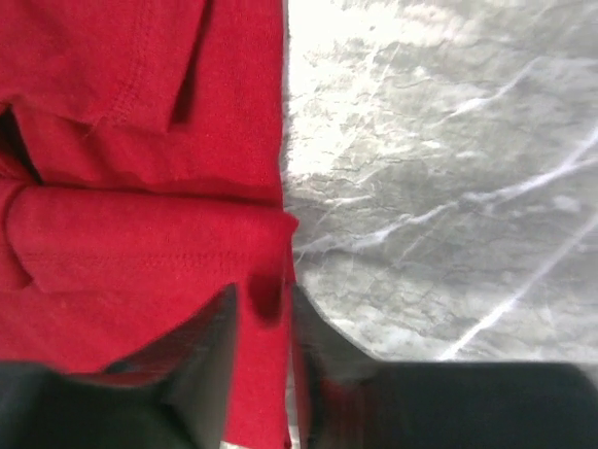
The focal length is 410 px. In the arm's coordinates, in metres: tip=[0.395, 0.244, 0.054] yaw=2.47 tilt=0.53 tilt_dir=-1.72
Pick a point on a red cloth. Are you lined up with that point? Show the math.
Red cloth: pixel (111, 129)
Spot straight below the gripper: (272, 279)
Error right in the image ≈ -0.071 m
Error up in the image ≈ 0.054 m
Image right, in the arm's axes = (cos(yaw), sin(yaw)) = (cos(2.47), sin(2.47)) = (-0.783, 0.622)
Image up, in the arm's axes = (-sin(yaw), cos(yaw)) = (-0.622, -0.783)
Move = error right · image right + error up · image up = -0.071 · (-0.783, 0.622) + 0.054 · (-0.622, -0.783) = (0.022, -0.086) m
Target = tip + move = (0.395, 0.244) + (0.022, -0.086) = (0.417, 0.158) m
Distance to move = √(0.022² + (-0.086)²) = 0.089 m
Lined up (within 0.02 m)? 0.089 ≥ 0.02, so no
